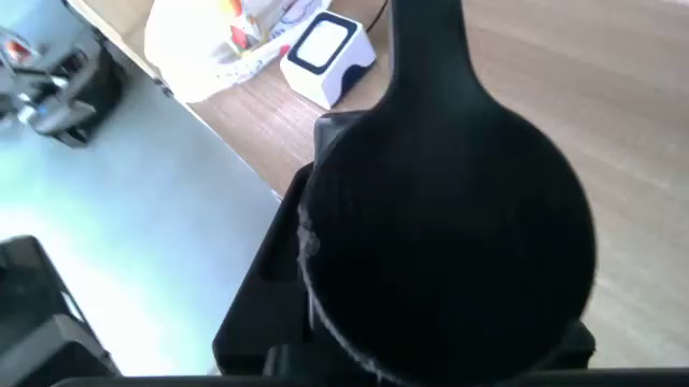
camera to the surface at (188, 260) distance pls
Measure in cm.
Around 147 centimetres
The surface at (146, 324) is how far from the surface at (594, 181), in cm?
Around 158 centimetres
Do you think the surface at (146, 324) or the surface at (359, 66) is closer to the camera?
The surface at (359, 66)
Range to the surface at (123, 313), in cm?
Around 147 centimetres
